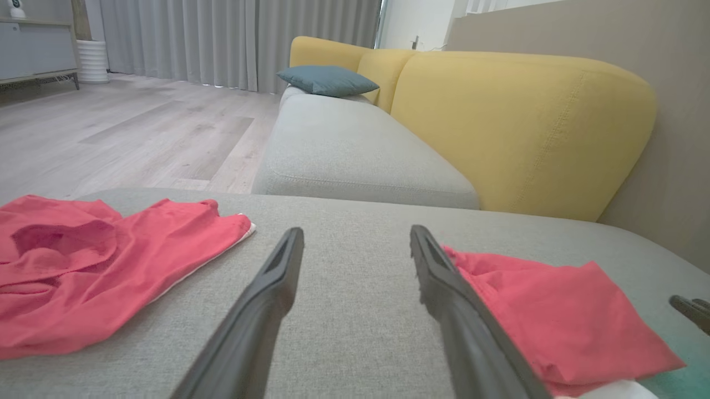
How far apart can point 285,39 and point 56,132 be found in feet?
8.300

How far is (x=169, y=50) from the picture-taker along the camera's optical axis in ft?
9.822

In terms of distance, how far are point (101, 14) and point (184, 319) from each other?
4.197m

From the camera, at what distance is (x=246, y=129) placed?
1908mm

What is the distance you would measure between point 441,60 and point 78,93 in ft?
9.053

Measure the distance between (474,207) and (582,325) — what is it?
498 mm

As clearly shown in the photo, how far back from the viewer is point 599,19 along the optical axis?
764 mm

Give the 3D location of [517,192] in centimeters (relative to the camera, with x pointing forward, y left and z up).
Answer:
(65.4, -39.4, 4.8)

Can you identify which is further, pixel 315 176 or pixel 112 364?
pixel 315 176

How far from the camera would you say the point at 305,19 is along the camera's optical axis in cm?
307.8

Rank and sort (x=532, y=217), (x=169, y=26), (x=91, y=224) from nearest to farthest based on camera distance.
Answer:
(x=91, y=224) → (x=532, y=217) → (x=169, y=26)

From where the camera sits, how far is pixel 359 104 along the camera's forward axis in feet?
4.769

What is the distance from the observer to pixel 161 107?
6.701 feet

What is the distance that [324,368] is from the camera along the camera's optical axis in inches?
7.60

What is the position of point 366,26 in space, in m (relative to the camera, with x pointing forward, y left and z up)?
(3.204, -0.131, 2.228)

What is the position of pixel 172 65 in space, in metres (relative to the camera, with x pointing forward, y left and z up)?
(3.053, 2.125, 1.703)

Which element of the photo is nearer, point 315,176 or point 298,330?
point 298,330

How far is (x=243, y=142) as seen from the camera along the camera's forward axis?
1.674 metres

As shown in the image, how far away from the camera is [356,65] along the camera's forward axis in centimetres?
254.9

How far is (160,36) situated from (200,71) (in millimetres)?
510

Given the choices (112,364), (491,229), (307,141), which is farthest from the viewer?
(307,141)

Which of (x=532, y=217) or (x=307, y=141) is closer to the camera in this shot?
(x=532, y=217)

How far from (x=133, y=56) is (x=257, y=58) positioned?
1374 mm
